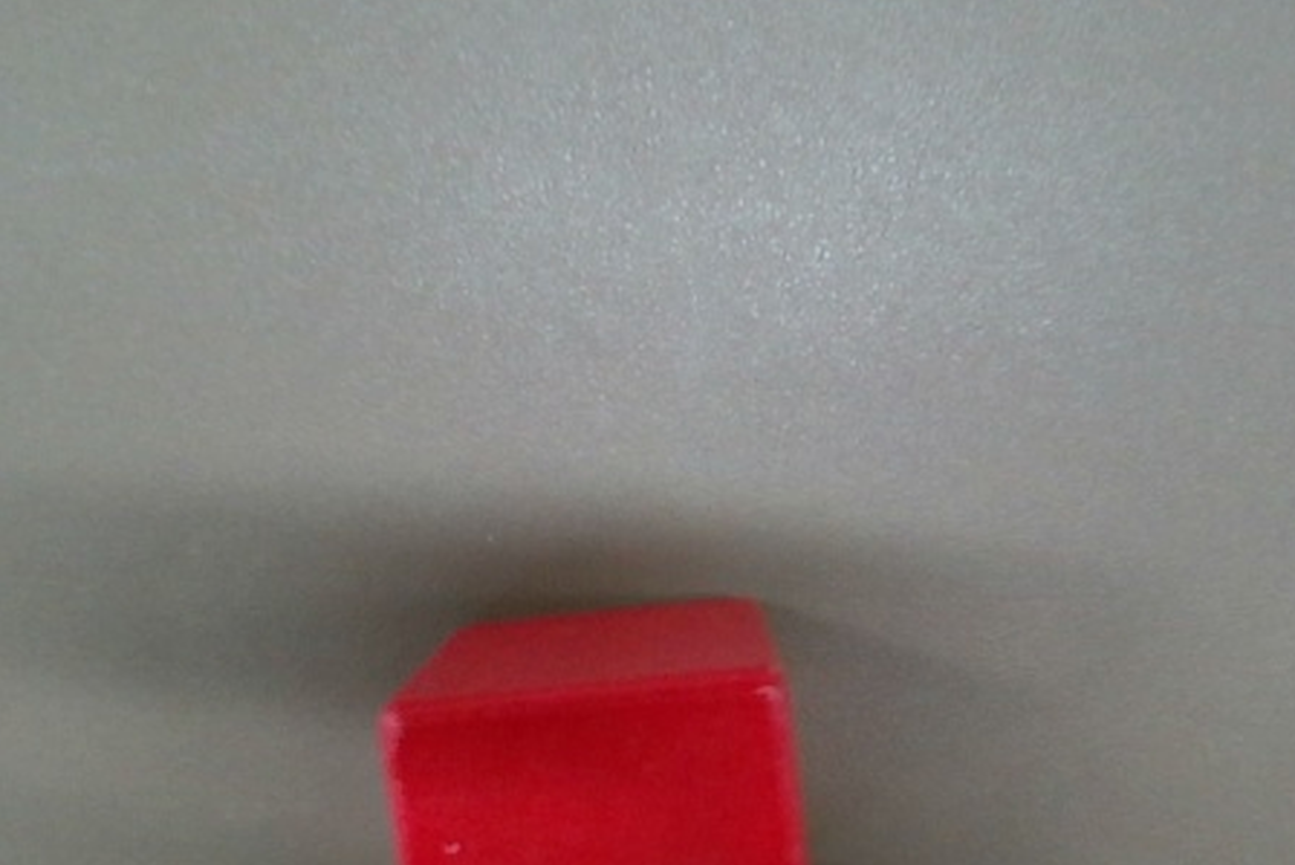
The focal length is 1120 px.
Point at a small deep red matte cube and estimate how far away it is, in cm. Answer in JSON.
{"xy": [588, 765], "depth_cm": 13.4}
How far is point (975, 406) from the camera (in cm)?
17.4
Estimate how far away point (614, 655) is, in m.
0.147
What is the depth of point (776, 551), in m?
0.177
